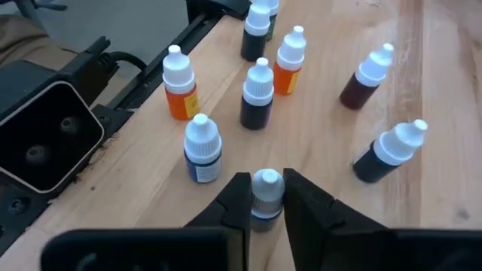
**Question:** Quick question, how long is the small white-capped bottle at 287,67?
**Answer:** 4.7cm

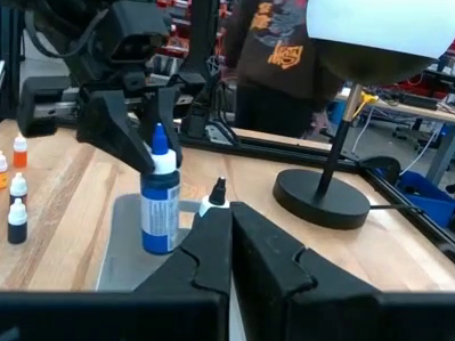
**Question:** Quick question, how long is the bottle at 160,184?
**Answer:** 11.5cm

